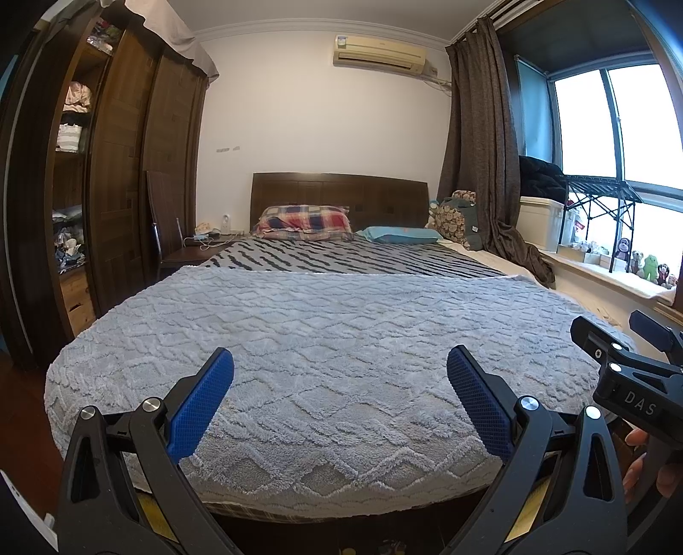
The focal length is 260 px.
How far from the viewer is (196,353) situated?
39.9cm

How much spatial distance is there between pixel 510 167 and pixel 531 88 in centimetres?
104.1

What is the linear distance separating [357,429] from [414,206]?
208.1cm

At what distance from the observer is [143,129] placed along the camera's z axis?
107.6 cm

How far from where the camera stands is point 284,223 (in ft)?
5.593

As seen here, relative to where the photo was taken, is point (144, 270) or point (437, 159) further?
point (437, 159)

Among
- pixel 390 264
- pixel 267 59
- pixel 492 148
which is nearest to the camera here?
pixel 390 264

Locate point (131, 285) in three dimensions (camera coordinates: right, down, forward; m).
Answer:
(-1.264, 0.062, 1.206)

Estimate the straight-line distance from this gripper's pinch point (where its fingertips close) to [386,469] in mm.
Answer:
243

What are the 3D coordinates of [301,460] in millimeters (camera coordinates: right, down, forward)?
(-48, 215, 250)

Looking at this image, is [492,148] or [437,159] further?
[437,159]

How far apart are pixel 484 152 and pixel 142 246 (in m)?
2.347

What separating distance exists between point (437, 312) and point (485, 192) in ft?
4.559

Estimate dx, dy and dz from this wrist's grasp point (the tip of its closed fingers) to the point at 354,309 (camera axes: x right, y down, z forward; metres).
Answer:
(0.031, 0.050, 0.519)

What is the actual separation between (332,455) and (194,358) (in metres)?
0.281

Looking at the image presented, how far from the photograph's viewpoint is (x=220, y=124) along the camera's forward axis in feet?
5.999

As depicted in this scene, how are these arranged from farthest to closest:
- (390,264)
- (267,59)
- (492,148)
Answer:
1. (267,59)
2. (492,148)
3. (390,264)

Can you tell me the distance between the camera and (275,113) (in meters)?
1.863

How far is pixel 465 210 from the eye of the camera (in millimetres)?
1776

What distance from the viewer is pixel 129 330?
1.346 ft

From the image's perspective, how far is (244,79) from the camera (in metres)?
1.724

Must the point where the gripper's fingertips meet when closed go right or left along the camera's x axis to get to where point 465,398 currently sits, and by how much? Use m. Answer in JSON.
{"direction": "right", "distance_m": 0.051}

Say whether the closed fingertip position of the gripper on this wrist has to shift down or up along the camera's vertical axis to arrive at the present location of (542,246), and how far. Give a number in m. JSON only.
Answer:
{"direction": "up", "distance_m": 0.206}

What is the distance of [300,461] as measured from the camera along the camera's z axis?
249 millimetres

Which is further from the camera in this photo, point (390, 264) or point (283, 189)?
point (283, 189)

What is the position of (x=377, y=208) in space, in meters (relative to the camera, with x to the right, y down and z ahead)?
(0.283, -0.544, 2.084)

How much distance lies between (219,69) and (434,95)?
78.93 inches
